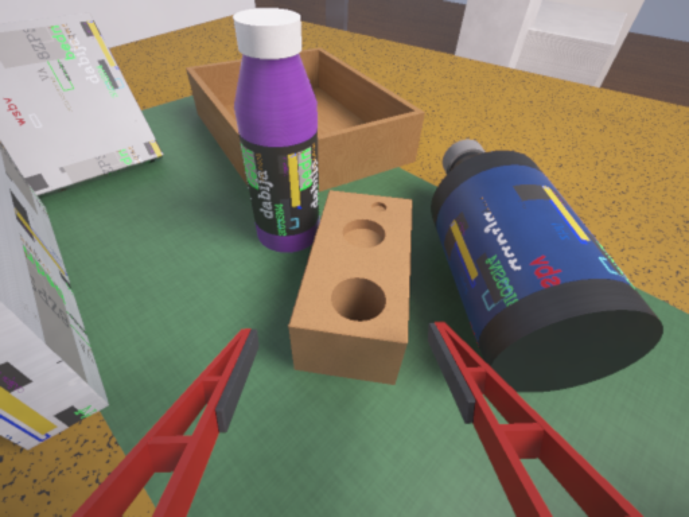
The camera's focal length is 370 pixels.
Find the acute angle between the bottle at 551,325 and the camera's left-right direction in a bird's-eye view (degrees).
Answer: around 86°
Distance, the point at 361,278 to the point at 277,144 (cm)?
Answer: around 8.1 centimeters
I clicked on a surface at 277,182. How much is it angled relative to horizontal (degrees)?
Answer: around 90°
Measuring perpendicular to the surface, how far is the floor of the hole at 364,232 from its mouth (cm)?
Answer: around 0.7 centimeters
